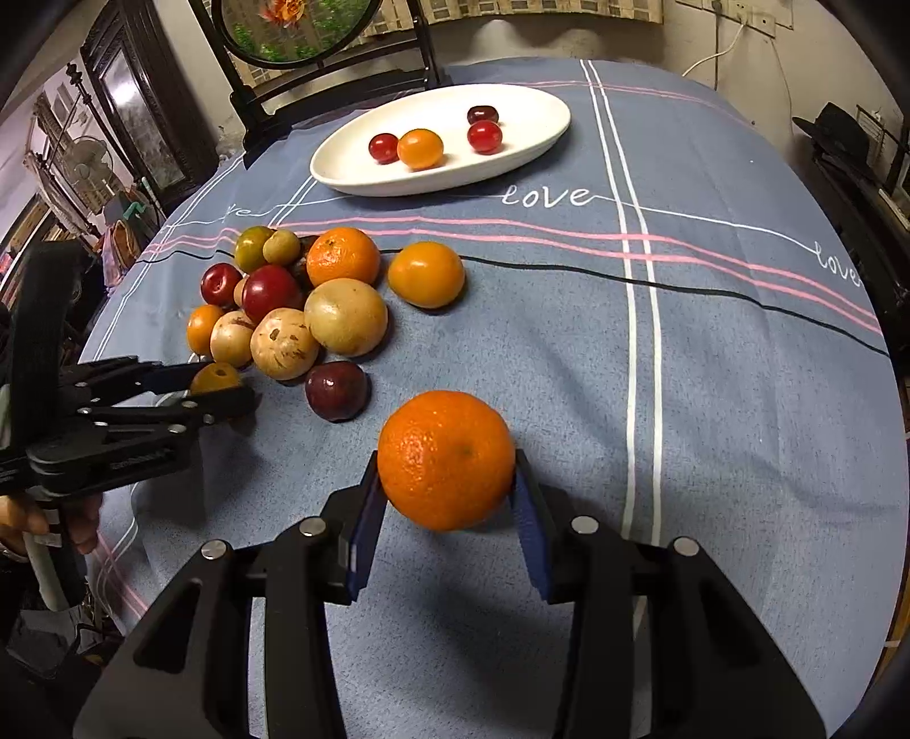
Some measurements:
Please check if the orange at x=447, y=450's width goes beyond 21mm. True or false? true
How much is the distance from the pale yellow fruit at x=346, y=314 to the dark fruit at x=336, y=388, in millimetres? 37mm
